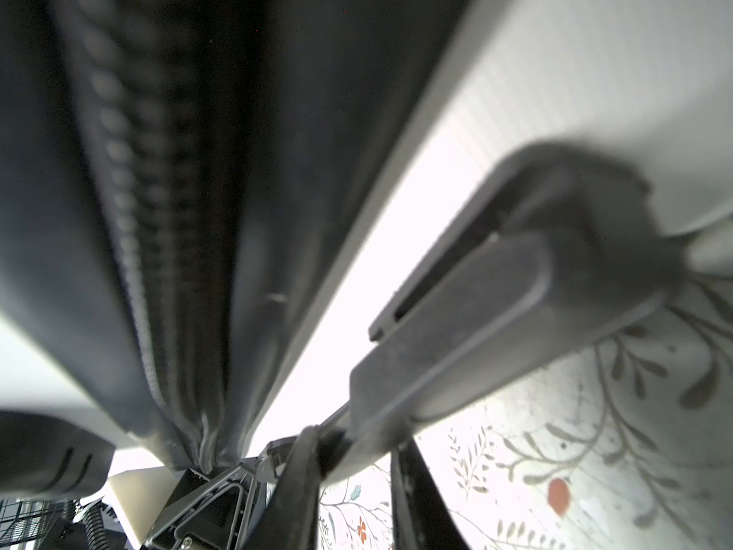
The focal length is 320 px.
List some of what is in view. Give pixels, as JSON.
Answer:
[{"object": "black handle", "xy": [485, 342]}]

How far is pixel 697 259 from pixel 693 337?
0.018m

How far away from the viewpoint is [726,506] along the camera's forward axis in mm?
72

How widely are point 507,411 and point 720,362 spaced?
65mm

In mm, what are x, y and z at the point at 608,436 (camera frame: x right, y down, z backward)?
(69, 43, -93)

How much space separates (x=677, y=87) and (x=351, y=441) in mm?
75

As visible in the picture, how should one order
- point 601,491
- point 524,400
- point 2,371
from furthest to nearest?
point 524,400, point 601,491, point 2,371

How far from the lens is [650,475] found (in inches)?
3.31

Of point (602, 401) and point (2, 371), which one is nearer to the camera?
point (2, 371)

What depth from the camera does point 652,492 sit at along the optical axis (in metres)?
0.083

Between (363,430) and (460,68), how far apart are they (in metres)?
0.060

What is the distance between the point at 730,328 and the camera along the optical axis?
2.85 inches

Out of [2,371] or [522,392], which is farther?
[522,392]

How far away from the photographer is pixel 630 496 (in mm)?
88

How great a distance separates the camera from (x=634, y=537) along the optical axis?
8.6 cm

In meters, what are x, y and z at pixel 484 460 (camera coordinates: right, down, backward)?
(0.048, 0.072, -0.133)

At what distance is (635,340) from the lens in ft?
0.290

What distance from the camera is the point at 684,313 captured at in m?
0.079
